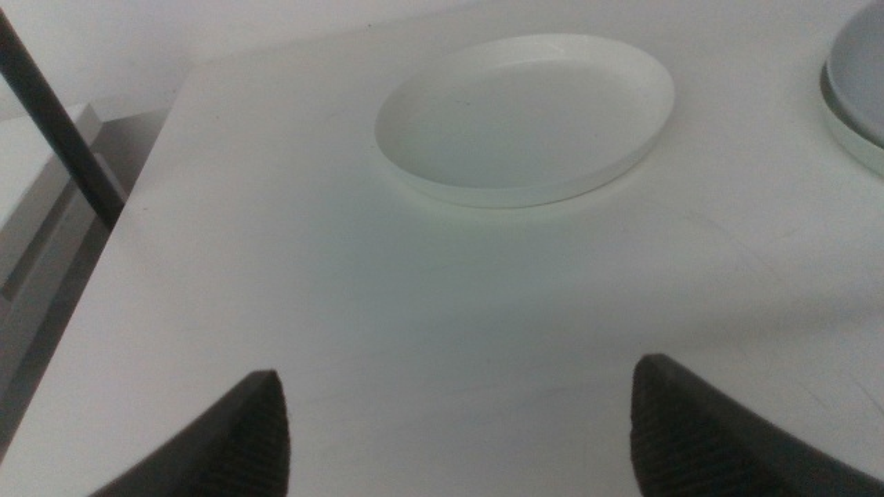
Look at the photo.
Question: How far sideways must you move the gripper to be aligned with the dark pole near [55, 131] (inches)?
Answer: I'd say 9.4 in to the left.

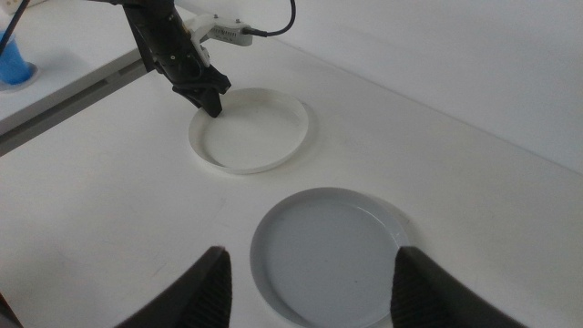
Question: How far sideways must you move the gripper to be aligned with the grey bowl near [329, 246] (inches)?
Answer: I'd say 1.5 in to the right.

